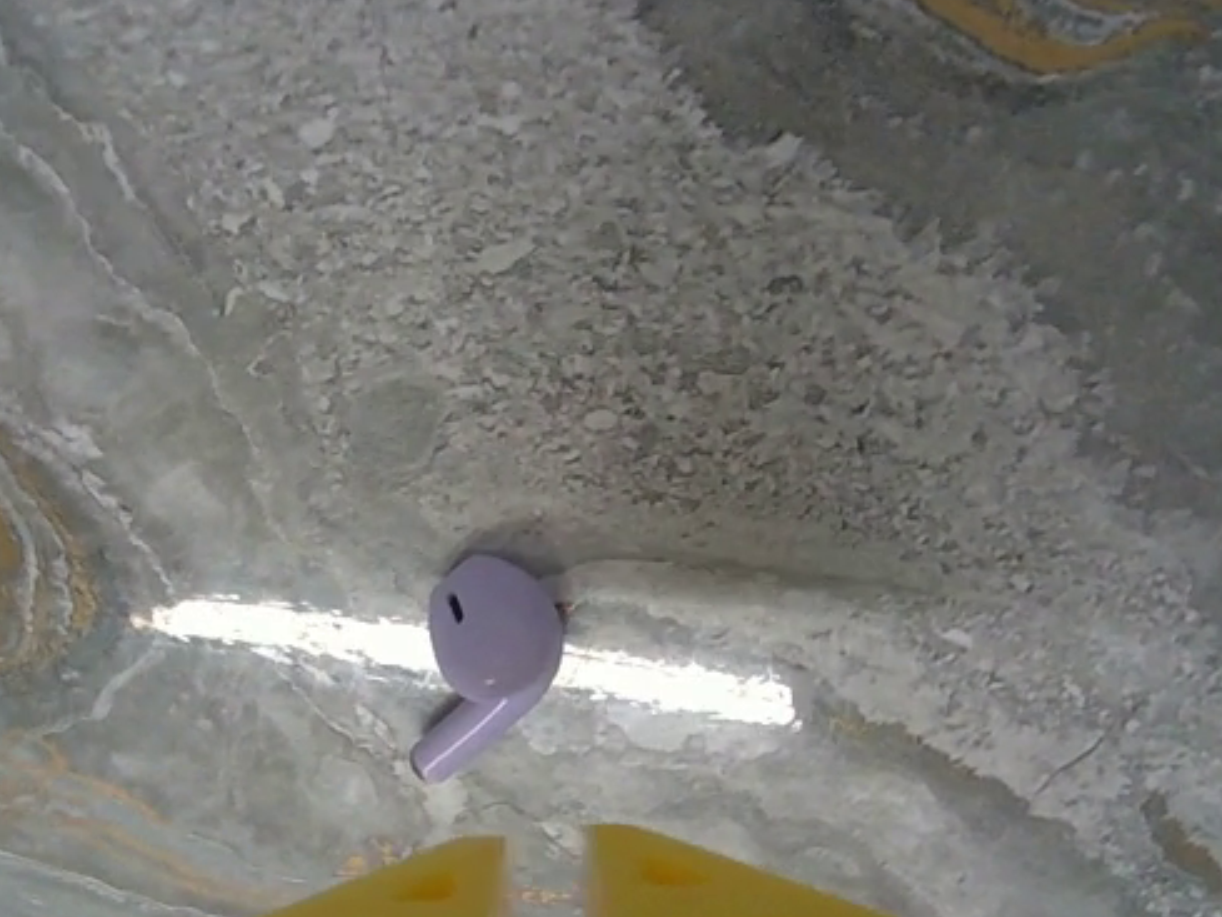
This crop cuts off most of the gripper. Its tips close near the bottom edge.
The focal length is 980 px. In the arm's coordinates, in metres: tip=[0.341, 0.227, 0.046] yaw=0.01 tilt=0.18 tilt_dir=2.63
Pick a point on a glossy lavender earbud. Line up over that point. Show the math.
Glossy lavender earbud: at (488, 658)
Spot straight below the gripper: (583, 702)
Error right in the image ≈ -0.010 m
Error up in the image ≈ 0.011 m
Image right, in the arm's axes = (cos(yaw), sin(yaw)) = (cos(0.01), sin(0.01)) = (1.000, 0.010)
Image up, in the arm's axes = (-sin(yaw), cos(yaw)) = (-0.010, 1.000)
Move = error right × image right + error up × image up = -0.010 × (1.000, 0.010) + 0.011 × (-0.010, 1.000) = (-0.010, 0.011) m
Target = tip + move = (0.341, 0.227) + (-0.010, 0.011) = (0.331, 0.238) m
Distance to move = √((-0.010)² + 0.011²) = 0.015 m
Lined up before the move (within 0.02 m)? 0.015 < 0.02, so yes
